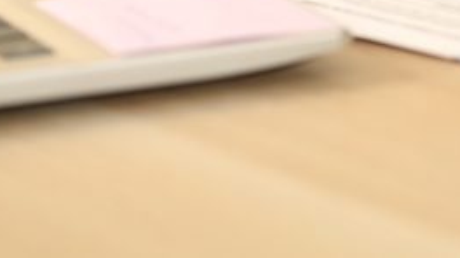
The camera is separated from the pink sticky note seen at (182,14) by 879 mm.
